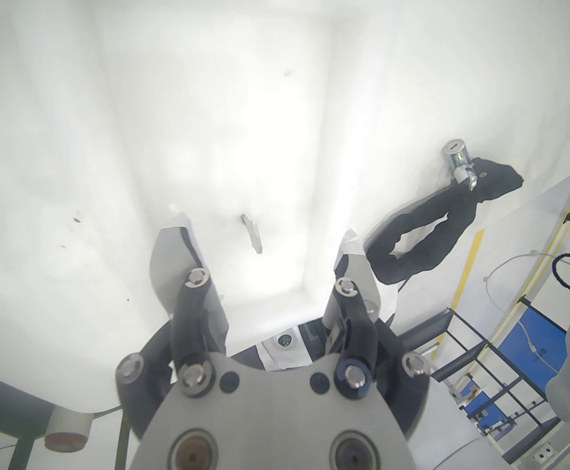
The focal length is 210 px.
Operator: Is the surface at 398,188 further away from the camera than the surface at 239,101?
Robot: yes
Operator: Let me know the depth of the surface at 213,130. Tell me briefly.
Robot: About 12.9 centimeters from the camera.
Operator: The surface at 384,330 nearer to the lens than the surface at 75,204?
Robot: yes
